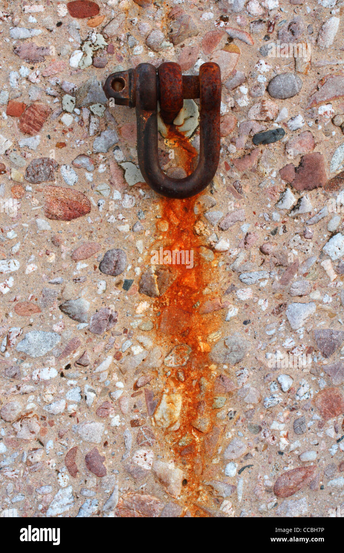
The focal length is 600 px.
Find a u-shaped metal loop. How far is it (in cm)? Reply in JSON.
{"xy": [151, 130], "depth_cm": 42.4}
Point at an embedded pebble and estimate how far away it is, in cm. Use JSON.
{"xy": [285, 86], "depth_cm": 45.8}
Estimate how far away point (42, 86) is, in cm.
44.3
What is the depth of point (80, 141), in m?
0.450
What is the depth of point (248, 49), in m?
0.456
